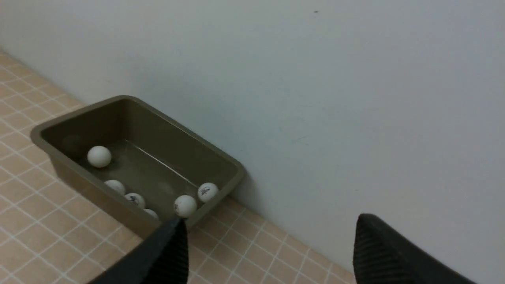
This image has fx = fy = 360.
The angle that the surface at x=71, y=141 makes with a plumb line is 13 deg.
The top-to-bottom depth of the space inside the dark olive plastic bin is 89 millimetres.
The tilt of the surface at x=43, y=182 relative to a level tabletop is 0 deg.
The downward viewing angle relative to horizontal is 33 deg.
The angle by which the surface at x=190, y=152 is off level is 80 deg.
